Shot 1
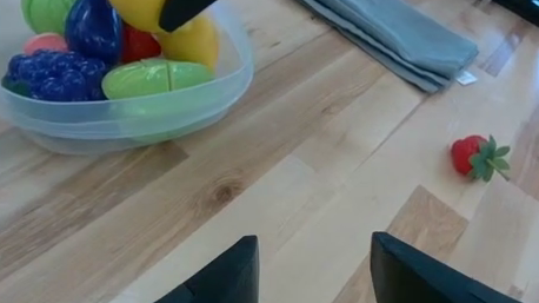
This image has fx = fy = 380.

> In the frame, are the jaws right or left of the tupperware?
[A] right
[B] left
A
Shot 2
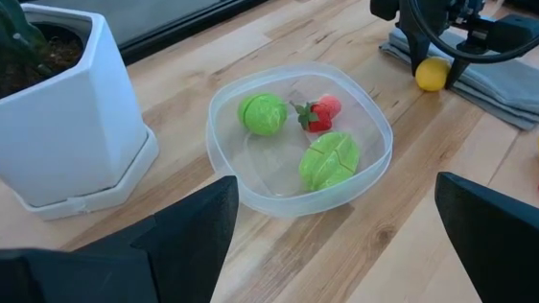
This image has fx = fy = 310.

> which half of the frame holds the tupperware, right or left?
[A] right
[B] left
A
